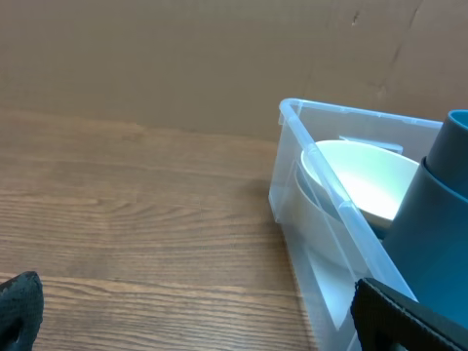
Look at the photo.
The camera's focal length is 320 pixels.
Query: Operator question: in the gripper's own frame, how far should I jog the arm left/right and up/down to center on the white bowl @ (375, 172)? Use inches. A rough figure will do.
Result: You'd move 9 in right and 4 in down.
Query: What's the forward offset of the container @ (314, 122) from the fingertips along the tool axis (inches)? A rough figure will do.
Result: 13 in in the pointing direction.
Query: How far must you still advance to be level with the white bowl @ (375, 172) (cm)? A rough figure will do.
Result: 30 cm in the pointing direction.
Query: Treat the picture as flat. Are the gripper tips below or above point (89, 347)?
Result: In the picture, the gripper tips are above point (89, 347).
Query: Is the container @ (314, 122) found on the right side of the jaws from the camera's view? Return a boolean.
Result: true
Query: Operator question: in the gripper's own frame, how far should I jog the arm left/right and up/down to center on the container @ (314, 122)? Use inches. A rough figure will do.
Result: It's 6 in right and 2 in down in the gripper's frame.
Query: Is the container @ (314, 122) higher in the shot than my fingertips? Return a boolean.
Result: True.
